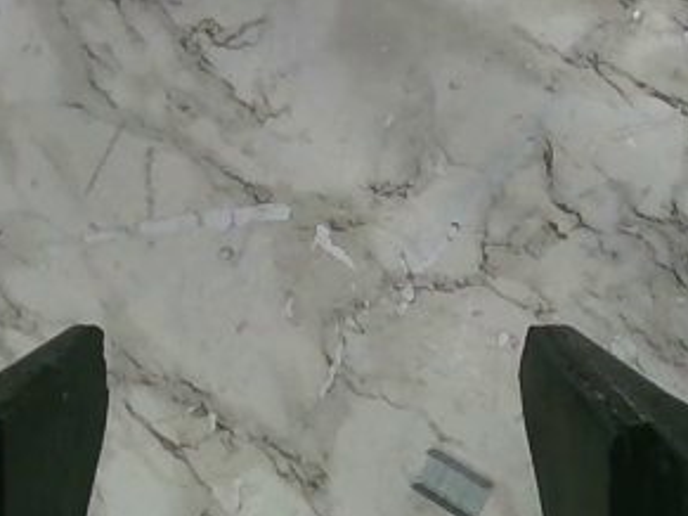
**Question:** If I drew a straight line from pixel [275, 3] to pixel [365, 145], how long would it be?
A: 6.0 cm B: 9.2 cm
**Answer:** A

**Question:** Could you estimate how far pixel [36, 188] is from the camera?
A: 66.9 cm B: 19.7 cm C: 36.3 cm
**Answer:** C

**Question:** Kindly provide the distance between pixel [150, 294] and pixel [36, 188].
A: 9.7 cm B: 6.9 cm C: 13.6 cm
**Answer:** B

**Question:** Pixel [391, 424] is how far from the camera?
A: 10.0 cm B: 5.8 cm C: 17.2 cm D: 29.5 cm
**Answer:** D

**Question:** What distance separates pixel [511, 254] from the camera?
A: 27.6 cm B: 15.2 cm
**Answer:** A

